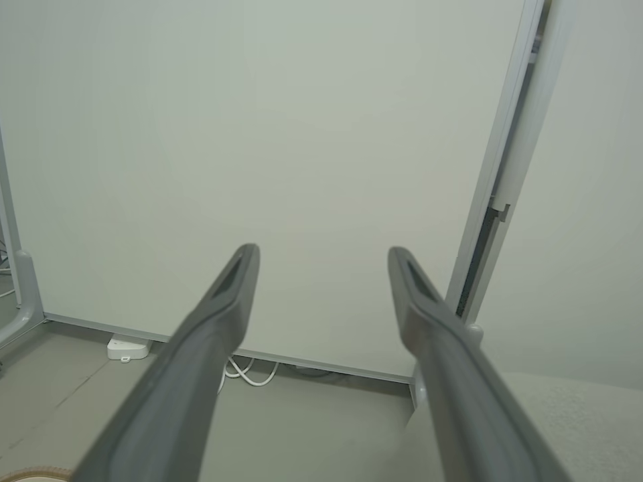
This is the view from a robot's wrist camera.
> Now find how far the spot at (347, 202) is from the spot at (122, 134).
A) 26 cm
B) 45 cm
B)
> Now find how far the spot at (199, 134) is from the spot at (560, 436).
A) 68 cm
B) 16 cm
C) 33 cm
A)
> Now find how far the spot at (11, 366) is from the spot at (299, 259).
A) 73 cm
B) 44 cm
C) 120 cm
A)
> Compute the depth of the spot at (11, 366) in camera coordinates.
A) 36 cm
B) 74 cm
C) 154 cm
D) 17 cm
B)
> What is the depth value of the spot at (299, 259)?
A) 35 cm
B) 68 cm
B)
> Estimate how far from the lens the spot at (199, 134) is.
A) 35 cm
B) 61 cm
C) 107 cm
B)
